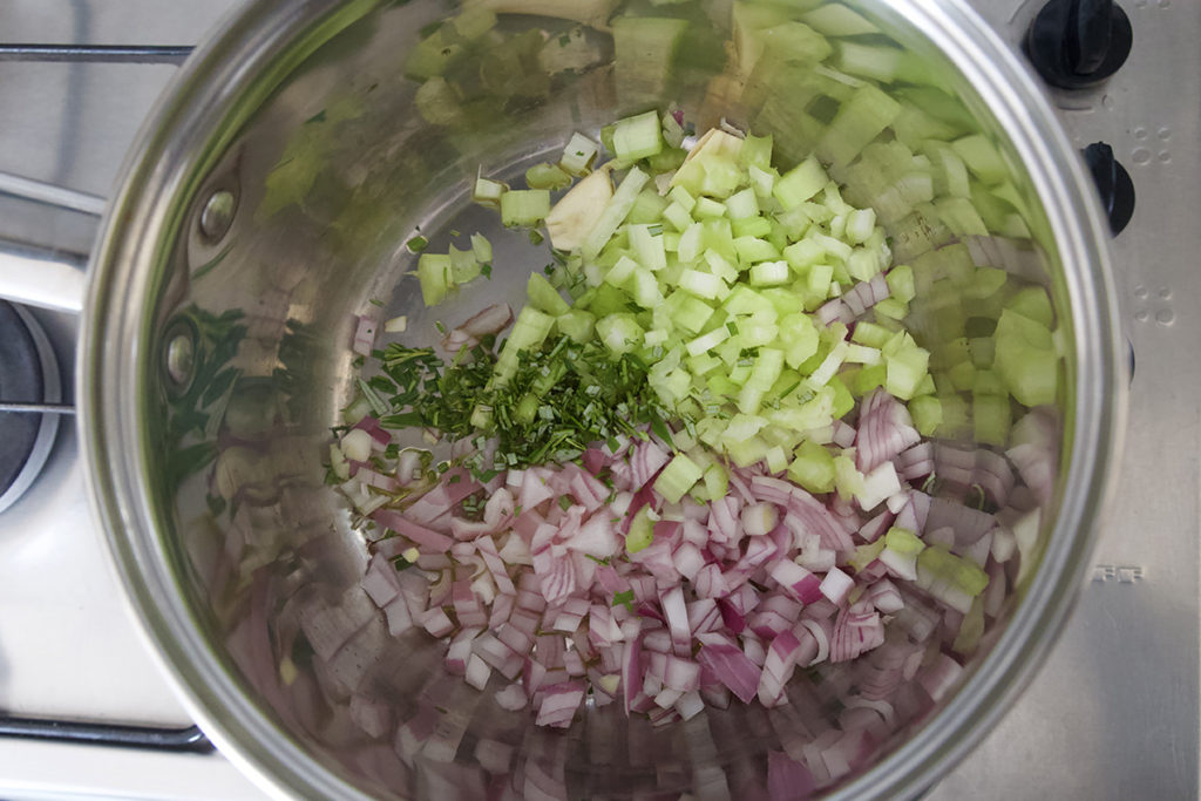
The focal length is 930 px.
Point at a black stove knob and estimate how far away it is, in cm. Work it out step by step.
Position in the image: (1111, 185)
Edge pixels: (1096, 142), (1126, 226)
Size in pixels = √((1126 − 1096)² + (226 − 142)²) = 89 px
True size ≈ 3.0 cm
Depth = focal length × true size ÷ size in pixels = 930 × 3.0 ÷ 89 = 31.3 cm
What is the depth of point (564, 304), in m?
0.358
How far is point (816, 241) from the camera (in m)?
0.336
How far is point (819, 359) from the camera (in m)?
0.335
